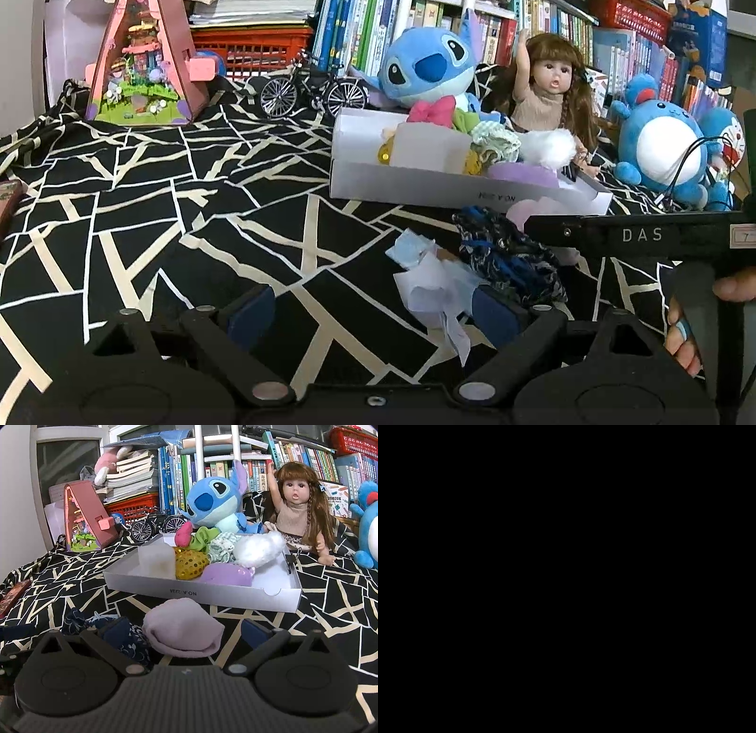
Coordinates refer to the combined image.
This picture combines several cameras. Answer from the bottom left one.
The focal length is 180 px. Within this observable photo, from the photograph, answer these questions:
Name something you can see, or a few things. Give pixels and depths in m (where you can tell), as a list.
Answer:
- doll [297, 505]: 0.321 m
- dark blue patterned cloth [132, 638]
- yellow sequin ball [189, 564]: 0.274 m
- Stitch plush [212, 498]: 0.372 m
- white cardboard tray [227, 594]: 0.208 m
- folded pink-lilac cloth [183, 629]

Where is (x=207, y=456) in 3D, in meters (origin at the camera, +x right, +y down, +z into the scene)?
(0.060, -0.361, 0.443)

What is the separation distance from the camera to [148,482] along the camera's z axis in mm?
488

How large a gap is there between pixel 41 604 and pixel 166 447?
0.535 meters

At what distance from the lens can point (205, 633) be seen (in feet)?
0.491

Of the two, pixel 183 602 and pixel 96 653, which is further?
pixel 183 602

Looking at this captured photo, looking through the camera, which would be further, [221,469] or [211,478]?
[221,469]

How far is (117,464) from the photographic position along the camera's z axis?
526mm

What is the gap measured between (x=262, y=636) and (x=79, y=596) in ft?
1.012

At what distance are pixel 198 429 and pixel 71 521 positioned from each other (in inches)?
20.17

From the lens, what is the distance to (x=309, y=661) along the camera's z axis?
0.051 m

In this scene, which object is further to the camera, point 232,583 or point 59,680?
point 232,583

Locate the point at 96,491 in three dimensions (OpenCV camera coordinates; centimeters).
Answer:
(-32.1, -30.3, 51.6)

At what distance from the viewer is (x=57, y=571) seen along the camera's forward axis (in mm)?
401

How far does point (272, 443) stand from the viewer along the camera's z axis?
362mm

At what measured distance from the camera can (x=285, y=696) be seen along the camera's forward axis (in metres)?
0.038

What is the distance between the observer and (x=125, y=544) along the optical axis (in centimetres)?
53.1

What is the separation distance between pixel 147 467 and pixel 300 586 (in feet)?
1.709
